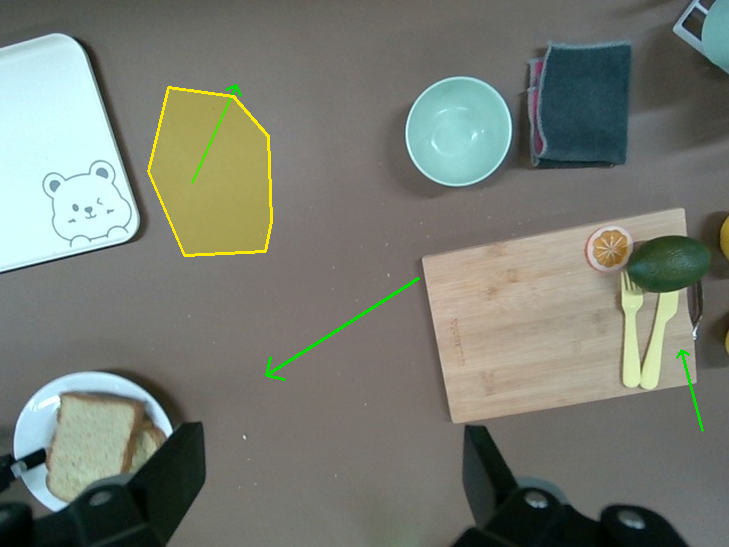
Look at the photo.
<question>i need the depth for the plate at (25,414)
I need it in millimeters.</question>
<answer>Roughly 639 mm.</answer>
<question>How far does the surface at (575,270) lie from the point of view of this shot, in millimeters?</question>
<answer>The depth is 557 mm.</answer>
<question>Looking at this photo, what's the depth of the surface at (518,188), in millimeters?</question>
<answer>Somewhere near 556 mm.</answer>
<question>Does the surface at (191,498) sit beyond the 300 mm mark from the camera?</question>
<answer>No</answer>
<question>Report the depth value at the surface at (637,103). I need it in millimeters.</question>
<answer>Roughly 528 mm from the viewpoint.</answer>
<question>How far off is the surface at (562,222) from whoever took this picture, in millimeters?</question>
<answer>Looks like 560 mm.</answer>
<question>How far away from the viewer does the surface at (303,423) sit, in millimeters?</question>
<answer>Roughly 638 mm.</answer>
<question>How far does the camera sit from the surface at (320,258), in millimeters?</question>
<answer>The depth is 588 mm.</answer>
